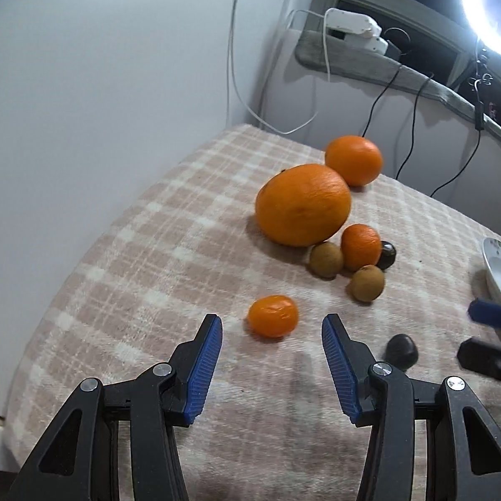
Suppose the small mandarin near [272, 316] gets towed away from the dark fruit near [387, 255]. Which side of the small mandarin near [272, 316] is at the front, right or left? left
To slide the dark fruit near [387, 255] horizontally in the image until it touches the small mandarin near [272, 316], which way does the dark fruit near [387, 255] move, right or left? left
